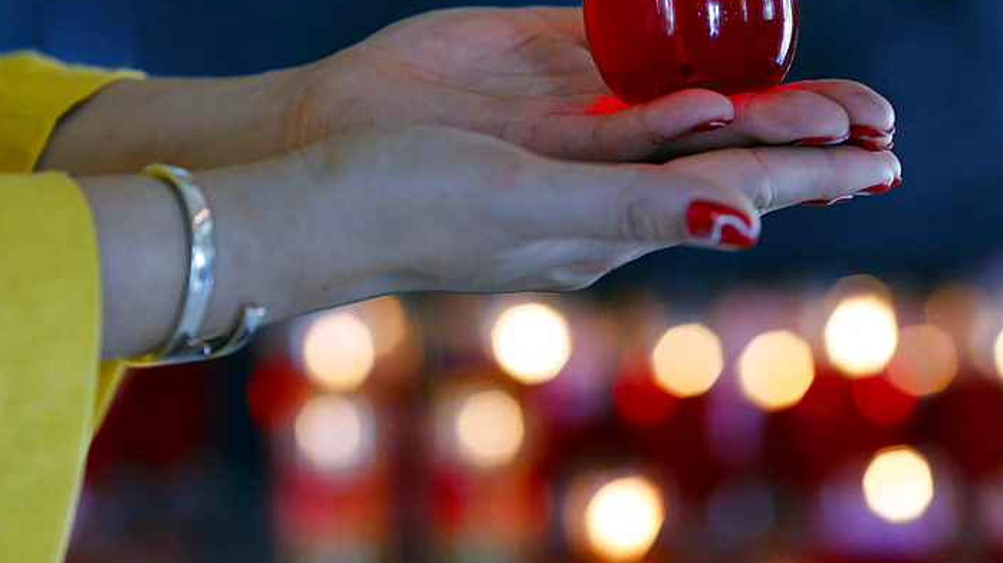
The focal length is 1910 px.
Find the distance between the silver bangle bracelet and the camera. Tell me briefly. Roughly 47.9 centimetres.
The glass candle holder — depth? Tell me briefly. It's roughly 61.2 centimetres from the lens.
